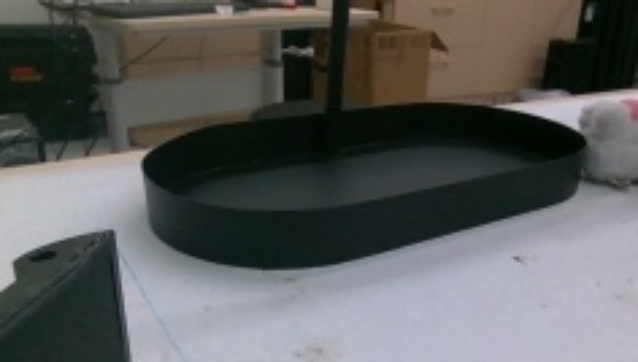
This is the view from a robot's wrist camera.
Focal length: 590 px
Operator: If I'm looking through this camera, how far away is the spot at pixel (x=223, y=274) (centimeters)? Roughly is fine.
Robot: 27 centimeters, roughly.
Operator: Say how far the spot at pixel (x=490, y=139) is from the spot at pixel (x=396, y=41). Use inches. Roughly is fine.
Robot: Roughly 74 inches.
